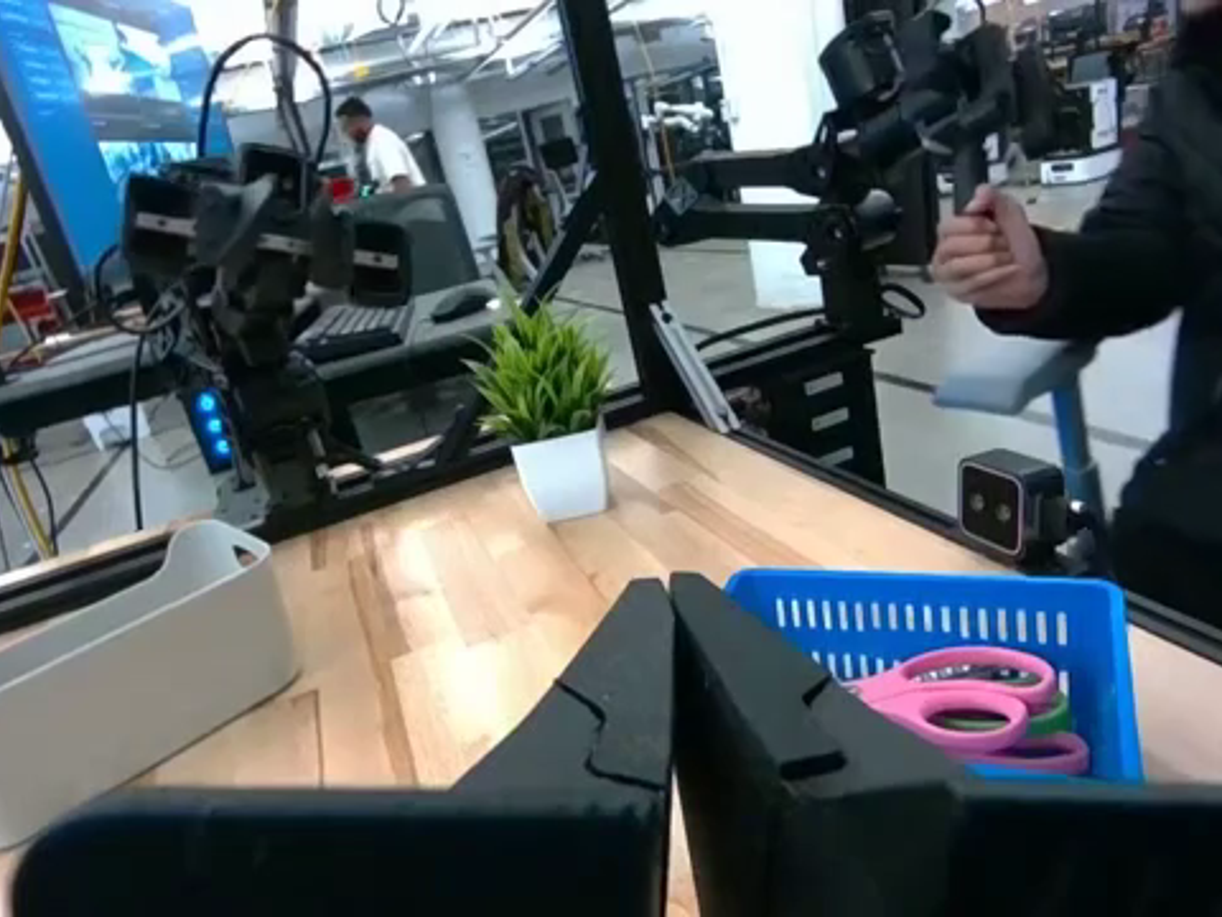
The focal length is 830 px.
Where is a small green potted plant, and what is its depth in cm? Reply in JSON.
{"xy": [540, 378], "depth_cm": 58.6}
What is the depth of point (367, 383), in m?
1.20
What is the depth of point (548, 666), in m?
0.45
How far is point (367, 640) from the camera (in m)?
0.53
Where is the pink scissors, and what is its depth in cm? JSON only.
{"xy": [971, 678], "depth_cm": 30.7}
